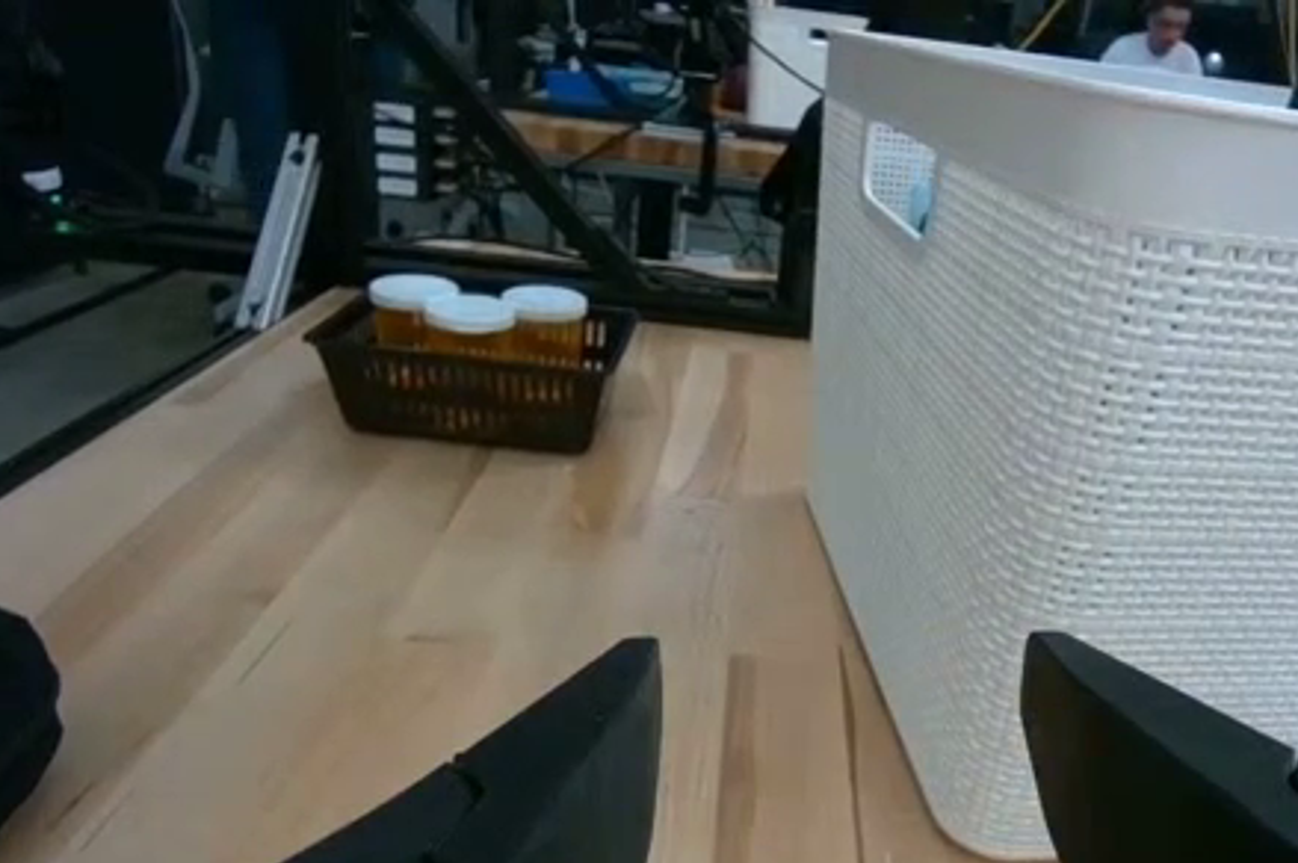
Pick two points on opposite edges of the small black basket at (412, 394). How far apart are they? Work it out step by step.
Real size ≈ 13.8 cm
Edges: (328, 368), (605, 382)
Size in the image = √((605 − 328)² + (382 − 368)²) = 277 px
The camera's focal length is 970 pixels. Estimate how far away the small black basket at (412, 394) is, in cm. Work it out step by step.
Distance from the camera = focal length × real size / size in the image = 970 × 13.8 / 277 = 48.3 cm
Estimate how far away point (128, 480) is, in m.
0.439
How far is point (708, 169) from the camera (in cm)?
159.2
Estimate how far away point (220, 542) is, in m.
0.404
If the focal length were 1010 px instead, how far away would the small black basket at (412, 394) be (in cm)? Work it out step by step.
Distance from the camera = focal length × real size / size in the image = 1010 × 13.8 / 277 = 50.3 cm
